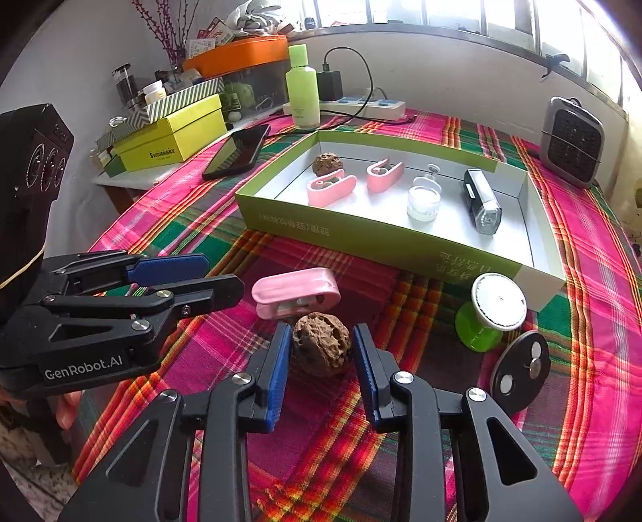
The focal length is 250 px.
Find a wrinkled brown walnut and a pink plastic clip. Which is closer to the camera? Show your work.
Wrinkled brown walnut: pixel (322, 345), depth ≈ 10.4 cm
Pink plastic clip: pixel (295, 293), depth ≈ 12.9 cm
Compare the depths: 10.4 < 12.9
Closer to the camera: wrinkled brown walnut
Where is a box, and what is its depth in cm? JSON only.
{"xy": [361, 236], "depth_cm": 15.1}
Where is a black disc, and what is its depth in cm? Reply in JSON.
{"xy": [519, 374], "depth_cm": 8.2}
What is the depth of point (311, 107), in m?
0.341
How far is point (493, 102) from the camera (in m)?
0.360
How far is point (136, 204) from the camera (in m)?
0.299
